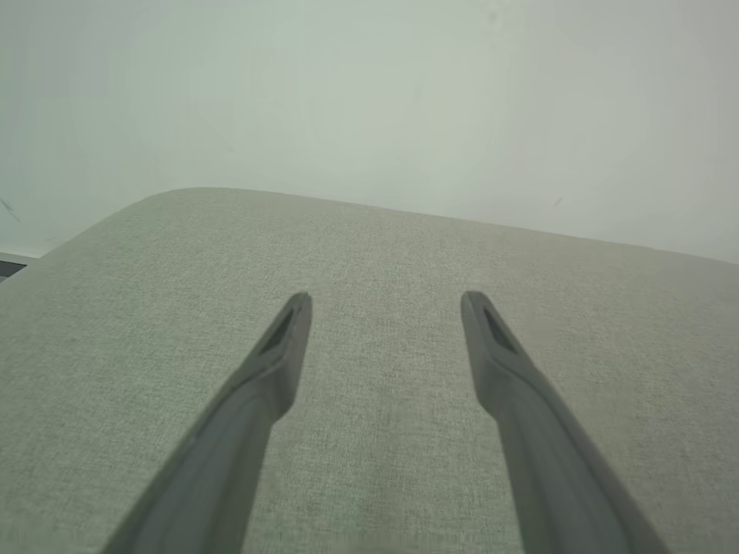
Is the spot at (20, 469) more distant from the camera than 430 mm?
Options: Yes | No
No
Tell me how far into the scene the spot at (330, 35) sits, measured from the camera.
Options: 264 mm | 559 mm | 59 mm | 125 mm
559 mm
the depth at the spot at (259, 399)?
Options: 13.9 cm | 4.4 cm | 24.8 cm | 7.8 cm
7.8 cm
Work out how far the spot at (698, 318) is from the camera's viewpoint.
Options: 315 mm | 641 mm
315 mm
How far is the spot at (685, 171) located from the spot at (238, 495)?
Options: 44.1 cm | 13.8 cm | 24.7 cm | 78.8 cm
78.8 cm
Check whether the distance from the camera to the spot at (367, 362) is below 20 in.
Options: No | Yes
Yes
